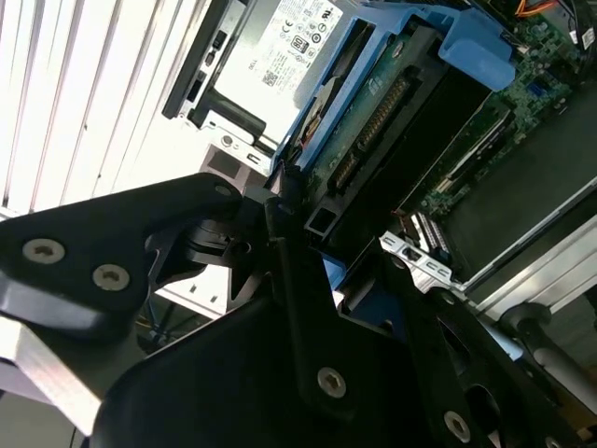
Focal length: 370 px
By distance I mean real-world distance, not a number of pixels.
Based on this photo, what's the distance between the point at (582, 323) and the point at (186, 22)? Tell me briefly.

roughly 86.4 inches

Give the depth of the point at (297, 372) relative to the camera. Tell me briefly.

Looks like 2.6 inches.

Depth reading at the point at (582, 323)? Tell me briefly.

71.1 inches from the camera.

